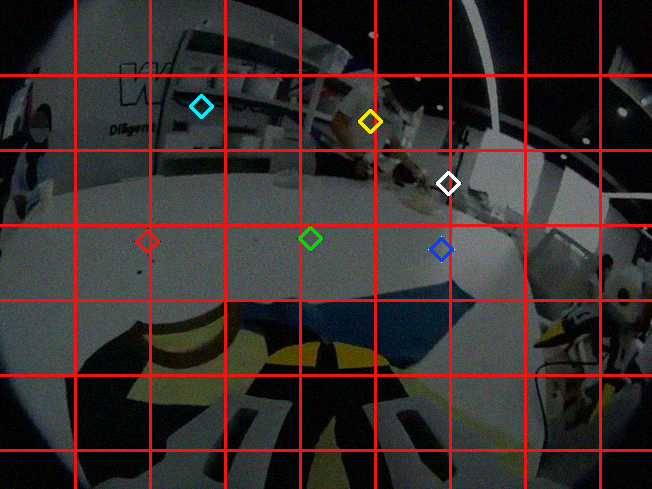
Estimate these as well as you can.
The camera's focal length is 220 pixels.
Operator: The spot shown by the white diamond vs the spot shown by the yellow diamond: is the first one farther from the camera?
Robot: Yes
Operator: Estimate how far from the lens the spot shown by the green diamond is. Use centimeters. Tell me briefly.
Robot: Roughly 48.6 cm from the viewpoint.
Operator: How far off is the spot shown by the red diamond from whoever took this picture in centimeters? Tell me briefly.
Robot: Roughly 31.3 cm from the viewpoint.
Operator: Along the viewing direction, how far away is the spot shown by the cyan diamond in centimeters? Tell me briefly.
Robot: The camera is 179.2 cm from the spot shown by the cyan diamond.
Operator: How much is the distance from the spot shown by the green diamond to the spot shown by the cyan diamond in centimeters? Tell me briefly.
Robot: My estimate is 234.9 cm.
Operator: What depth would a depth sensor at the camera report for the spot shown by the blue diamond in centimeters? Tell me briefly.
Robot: 63.2 cm, roughly.
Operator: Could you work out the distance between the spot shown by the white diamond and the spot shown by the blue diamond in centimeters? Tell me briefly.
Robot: Roughly 165.7 cm.
